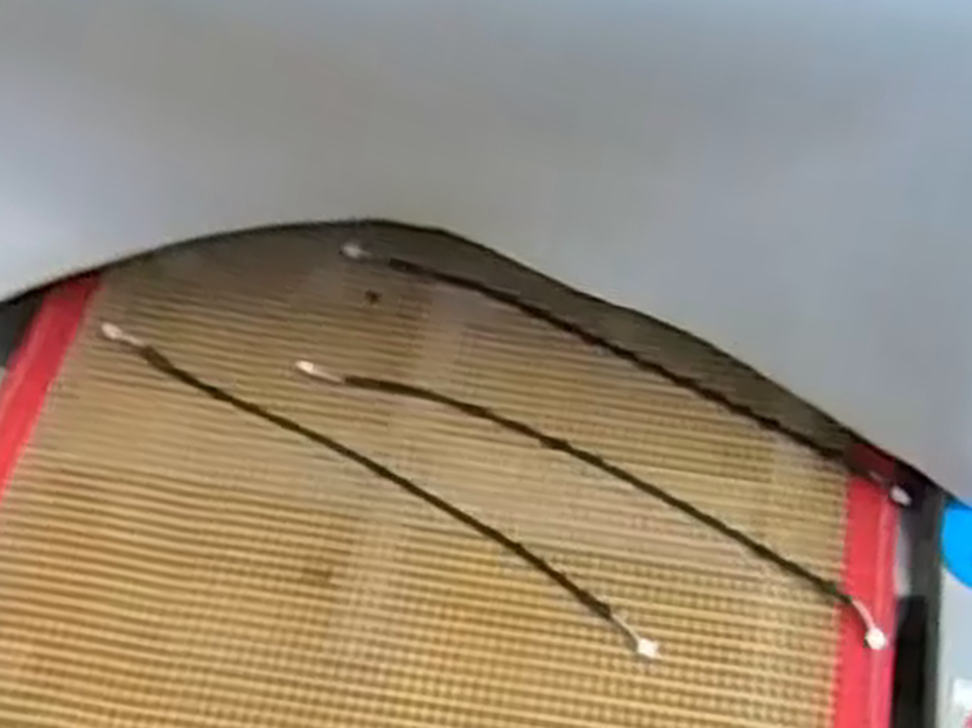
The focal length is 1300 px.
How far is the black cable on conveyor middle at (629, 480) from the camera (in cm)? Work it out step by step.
Opposite edges: (310, 361), (889, 640)
Physical size ≈ 27.4 cm
Apparent size = √((889 − 310)² + (640 − 361)²) = 643 px
Depth = focal length × physical size ÷ apparent size = 1300 × 27.4 ÷ 643 = 55.4 cm
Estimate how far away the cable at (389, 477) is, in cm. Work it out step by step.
Opposite edges: (110, 324), (655, 645)
Physical size ≈ 26.9 cm
Apparent size = √((655 − 110)² + (645 − 324)²) = 633 px
Depth = focal length × physical size ÷ apparent size = 1300 × 26.9 ÷ 633 = 55.2 cm
